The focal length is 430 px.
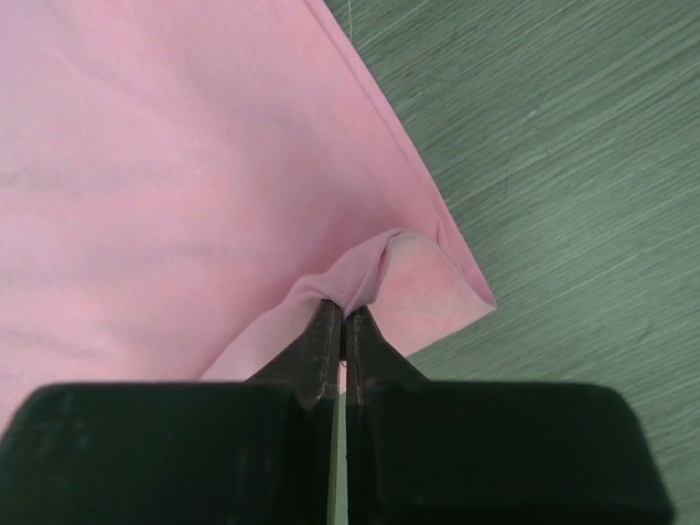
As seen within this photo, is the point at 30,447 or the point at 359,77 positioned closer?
the point at 30,447

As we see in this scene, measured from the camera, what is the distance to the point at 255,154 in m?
0.226

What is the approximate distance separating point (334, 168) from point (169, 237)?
101mm

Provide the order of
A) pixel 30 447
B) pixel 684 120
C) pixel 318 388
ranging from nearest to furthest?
pixel 30 447 < pixel 318 388 < pixel 684 120

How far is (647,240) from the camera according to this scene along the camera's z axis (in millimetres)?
201

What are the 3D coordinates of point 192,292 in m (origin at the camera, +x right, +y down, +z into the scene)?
(-0.089, 0.017, 0.243)

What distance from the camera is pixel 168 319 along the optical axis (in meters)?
0.248

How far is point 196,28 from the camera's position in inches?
8.49

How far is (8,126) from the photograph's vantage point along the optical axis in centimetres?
24.7

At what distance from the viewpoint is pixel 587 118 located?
0.198 meters

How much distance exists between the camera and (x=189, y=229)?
238 millimetres

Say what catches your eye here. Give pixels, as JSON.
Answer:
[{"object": "hem", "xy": [378, 269]}]

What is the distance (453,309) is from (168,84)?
0.622 ft

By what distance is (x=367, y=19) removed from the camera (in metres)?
0.208

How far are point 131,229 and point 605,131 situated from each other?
0.820 feet

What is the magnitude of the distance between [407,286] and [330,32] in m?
0.131

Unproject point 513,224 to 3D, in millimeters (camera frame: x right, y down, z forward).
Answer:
(80, -19, 210)

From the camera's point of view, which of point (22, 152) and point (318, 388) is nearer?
point (318, 388)
